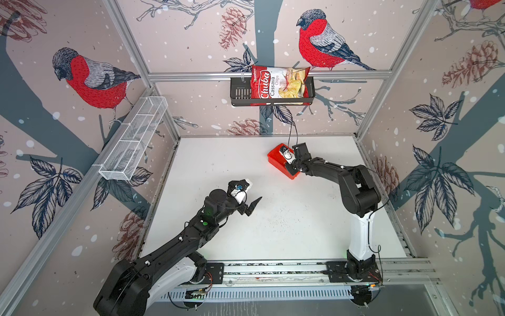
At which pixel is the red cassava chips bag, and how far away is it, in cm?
(267, 82), 88.9 cm
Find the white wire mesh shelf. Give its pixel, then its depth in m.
(121, 163), 0.707 m
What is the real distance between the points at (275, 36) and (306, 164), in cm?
58.2
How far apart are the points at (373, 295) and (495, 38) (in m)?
0.90
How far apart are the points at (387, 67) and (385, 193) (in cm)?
64.3
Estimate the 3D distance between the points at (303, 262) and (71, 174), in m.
0.87
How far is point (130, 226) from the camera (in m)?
0.84
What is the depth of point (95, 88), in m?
0.67
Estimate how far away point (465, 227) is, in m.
0.63
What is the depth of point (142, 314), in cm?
43.3
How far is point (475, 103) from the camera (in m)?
0.58
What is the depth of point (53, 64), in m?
0.54
